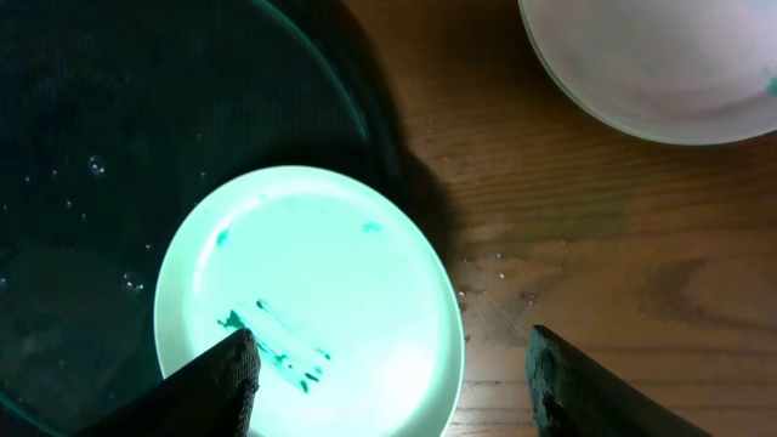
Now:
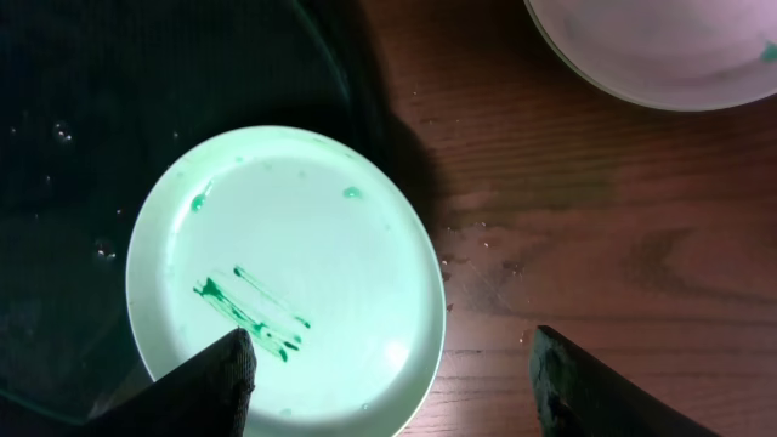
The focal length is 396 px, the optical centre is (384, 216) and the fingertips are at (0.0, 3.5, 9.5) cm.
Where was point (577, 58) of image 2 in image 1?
[583, 96]
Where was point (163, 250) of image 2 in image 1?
[189, 283]
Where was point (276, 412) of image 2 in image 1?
out of view
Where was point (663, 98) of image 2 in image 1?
[670, 133]
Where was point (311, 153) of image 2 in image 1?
[331, 190]
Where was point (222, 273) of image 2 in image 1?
[246, 306]
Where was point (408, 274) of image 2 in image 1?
[426, 306]
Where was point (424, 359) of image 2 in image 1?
[443, 390]
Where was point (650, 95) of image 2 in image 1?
[656, 130]
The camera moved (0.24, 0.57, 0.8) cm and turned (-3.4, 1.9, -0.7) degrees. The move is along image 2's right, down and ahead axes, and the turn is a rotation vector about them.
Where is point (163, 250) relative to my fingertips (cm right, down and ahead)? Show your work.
Match in image 1: (189, 283)
Lens distortion: small, but the shift is too small to rely on once the turn is undone
Depth: about 23.1 cm
Right of the camera: about -13.1 cm
Down from the camera: about 2.0 cm
From the fingertips = (right, down, depth) - fingertips = (-13.1, 2.0, 23.1) - (0.0, 3.5, 9.5) = (-13.1, -1.5, 13.6) cm
Between the fingers? no
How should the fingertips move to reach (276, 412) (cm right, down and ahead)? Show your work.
Match in image 1: out of view, so can't triangulate
Depth: about 23.2 cm
Right of the camera = (x - centre x) * depth / focal length = (276 - 384) * 23.2 / 396 = -6.3 cm
Down from the camera = (y - centre y) * depth / focal length = (412 - 216) * 23.2 / 396 = 11.5 cm
From the fingertips = (right, down, depth) - fingertips = (-6.3, 11.5, 23.2) - (0.0, 3.5, 9.5) = (-6.3, 8.0, 13.7) cm
Between the fingers? no
